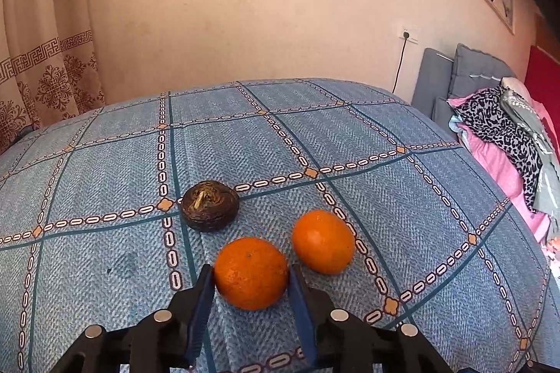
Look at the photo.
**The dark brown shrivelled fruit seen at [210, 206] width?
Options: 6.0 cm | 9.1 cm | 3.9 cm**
3.9 cm

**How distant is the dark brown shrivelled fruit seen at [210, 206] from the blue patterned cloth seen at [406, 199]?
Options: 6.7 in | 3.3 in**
6.7 in

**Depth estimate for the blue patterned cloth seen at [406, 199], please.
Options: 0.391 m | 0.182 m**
0.182 m

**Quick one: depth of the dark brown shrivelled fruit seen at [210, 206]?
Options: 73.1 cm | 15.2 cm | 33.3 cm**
15.2 cm

